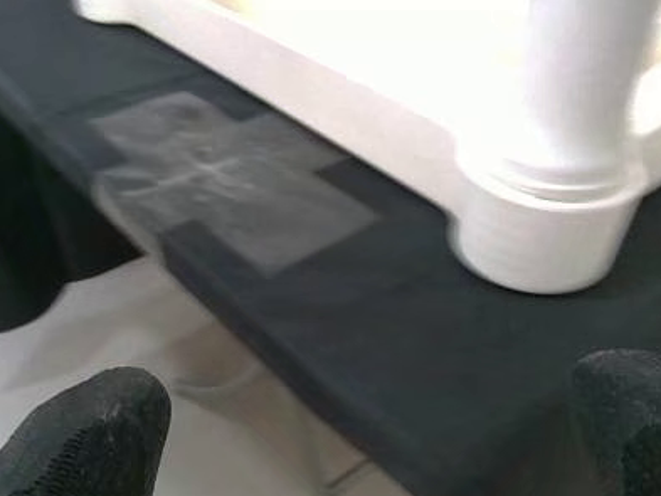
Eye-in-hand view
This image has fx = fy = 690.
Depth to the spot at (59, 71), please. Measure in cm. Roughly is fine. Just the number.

37

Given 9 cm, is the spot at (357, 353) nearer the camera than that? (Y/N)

N.

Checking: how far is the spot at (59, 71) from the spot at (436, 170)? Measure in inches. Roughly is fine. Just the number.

9

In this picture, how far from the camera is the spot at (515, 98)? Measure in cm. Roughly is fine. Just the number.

22

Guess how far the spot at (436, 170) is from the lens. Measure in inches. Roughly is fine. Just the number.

10

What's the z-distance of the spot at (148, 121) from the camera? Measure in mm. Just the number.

331

